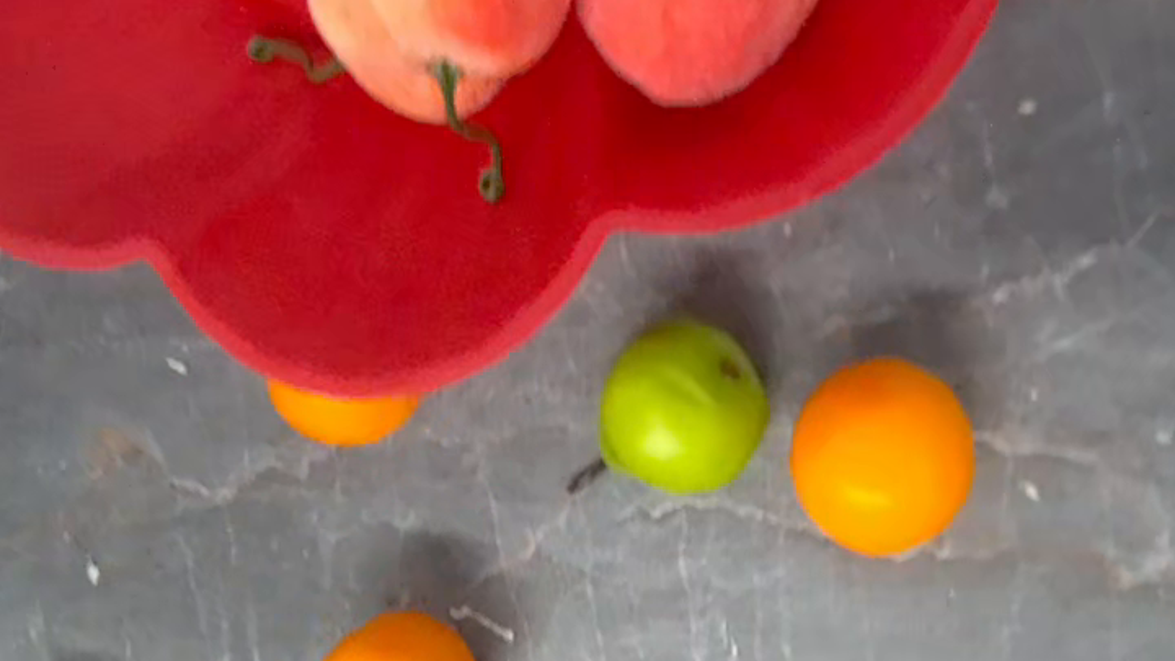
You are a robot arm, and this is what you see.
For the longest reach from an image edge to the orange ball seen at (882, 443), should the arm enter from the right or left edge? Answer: left
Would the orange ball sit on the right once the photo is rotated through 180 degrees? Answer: no
